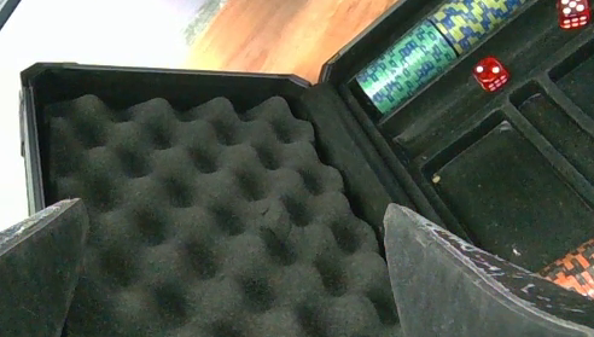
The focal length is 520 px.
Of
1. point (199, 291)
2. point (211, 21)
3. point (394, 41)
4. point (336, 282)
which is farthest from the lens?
point (211, 21)

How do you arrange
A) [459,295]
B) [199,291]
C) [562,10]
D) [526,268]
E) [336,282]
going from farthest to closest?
1. [562,10]
2. [526,268]
3. [336,282]
4. [199,291]
5. [459,295]

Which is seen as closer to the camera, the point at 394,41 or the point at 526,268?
the point at 526,268

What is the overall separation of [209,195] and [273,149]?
0.070m

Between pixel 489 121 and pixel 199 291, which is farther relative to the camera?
pixel 489 121

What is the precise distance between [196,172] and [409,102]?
0.171 meters

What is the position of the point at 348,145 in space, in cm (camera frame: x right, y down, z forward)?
(3.6, -1.7, 37.7)

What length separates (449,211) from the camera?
0.358 m

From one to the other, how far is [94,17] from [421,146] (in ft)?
1.327

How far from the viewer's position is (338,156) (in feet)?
1.242

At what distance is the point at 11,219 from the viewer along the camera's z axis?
68.7cm

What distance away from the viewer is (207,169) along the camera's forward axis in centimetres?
34.0

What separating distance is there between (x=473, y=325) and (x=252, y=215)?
0.777 feet

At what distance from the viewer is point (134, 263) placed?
0.267m

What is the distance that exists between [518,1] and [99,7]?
435mm

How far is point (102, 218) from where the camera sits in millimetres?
276

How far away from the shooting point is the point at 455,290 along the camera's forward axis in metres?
0.100

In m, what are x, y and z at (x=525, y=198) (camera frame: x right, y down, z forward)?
(0.146, 0.019, 0.346)

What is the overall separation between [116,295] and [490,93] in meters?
0.285

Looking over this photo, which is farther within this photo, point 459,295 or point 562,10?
point 562,10

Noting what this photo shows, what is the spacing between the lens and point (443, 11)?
385 millimetres

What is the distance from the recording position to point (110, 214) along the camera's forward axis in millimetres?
280

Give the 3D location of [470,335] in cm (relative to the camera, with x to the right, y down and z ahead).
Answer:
(3.0, 2.9, 9.4)
